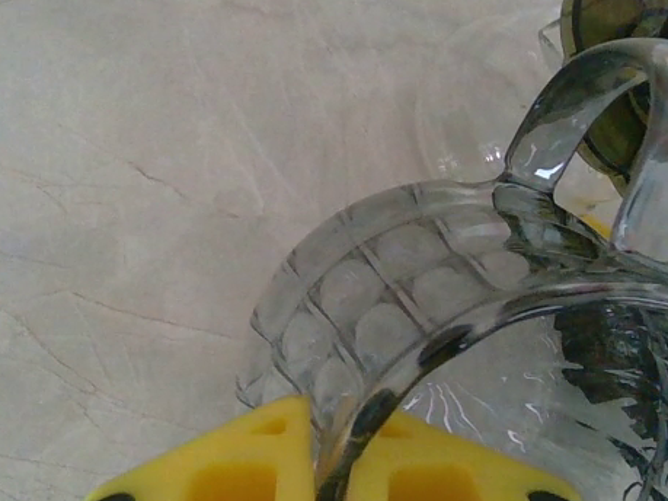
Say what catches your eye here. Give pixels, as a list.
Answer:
- ribbed clear glass dripper [450,287]

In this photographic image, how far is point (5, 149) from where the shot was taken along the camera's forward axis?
204 mm

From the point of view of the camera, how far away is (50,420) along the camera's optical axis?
21.1 centimetres

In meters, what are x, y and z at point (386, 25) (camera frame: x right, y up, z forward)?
(0.025, 0.108, 0.269)

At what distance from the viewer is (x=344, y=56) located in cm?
26.0

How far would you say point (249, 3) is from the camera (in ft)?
0.79

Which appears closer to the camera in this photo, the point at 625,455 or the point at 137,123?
the point at 625,455

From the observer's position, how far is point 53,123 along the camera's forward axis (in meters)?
0.21

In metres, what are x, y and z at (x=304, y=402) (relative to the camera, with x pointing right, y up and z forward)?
(-0.004, -0.023, 0.089)

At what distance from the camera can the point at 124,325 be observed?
0.726ft

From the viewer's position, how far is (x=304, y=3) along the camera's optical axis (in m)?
0.25

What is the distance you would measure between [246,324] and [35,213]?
0.302ft

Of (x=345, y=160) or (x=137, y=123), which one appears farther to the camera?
(x=345, y=160)

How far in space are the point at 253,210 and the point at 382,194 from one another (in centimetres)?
9.0

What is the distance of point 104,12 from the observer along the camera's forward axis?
217 mm

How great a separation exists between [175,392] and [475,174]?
0.572 feet

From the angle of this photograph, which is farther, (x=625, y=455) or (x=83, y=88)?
(x=83, y=88)

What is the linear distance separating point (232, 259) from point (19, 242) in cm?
8.0
